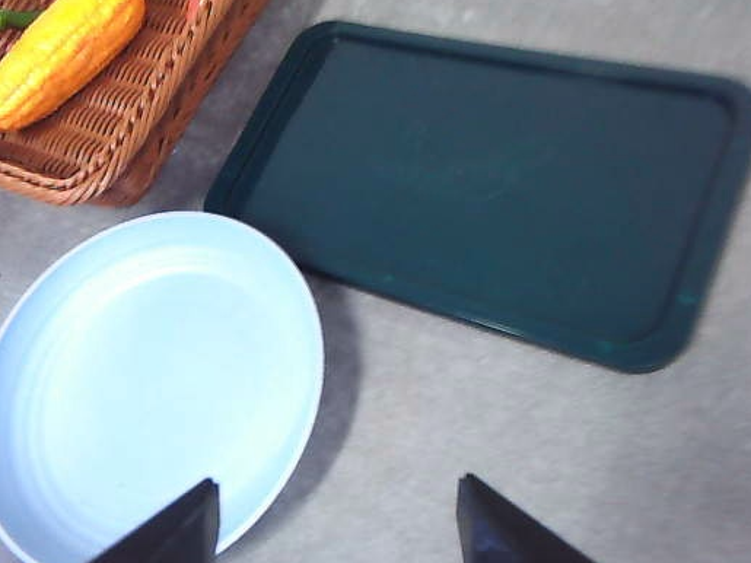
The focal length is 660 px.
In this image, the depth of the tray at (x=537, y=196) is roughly 33.3 centimetres.
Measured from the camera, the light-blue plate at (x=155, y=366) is 36.5 centimetres away.
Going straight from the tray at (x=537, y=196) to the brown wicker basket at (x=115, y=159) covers 22.3 centimetres.
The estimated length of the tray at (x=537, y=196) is 26.8 centimetres.
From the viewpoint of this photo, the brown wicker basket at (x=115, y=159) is 35.7 centimetres away.
